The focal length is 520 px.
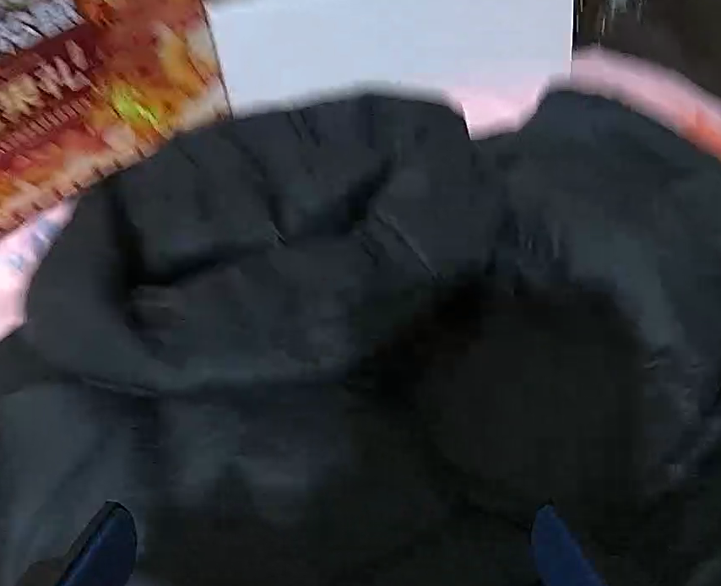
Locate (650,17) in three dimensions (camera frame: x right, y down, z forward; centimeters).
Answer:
(43.6, -43.1, 61.7)

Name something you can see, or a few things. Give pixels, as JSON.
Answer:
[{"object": "black padded jacket", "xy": [334, 381]}]

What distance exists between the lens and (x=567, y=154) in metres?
0.236

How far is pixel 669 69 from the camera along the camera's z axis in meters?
0.565

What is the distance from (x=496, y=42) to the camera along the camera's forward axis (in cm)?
44.4

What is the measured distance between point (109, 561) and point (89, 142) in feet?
1.489

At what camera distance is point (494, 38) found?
1.448 feet

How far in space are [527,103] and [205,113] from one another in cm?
31.8

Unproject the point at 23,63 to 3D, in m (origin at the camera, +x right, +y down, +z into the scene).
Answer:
(-0.287, -0.213, 0.354)

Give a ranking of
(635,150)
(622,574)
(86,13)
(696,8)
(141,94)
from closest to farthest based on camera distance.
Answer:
(622,574) < (635,150) < (86,13) < (141,94) < (696,8)

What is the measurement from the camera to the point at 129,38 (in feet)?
1.325

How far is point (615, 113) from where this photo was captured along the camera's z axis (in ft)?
0.793

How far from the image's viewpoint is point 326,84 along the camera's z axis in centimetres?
43.0

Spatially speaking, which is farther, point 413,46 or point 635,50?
point 635,50

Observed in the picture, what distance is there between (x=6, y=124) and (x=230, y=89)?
0.209 metres

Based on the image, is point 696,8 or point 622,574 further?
point 696,8

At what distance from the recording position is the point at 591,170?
8.73 inches

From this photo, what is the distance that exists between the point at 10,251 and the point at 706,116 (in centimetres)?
70.0
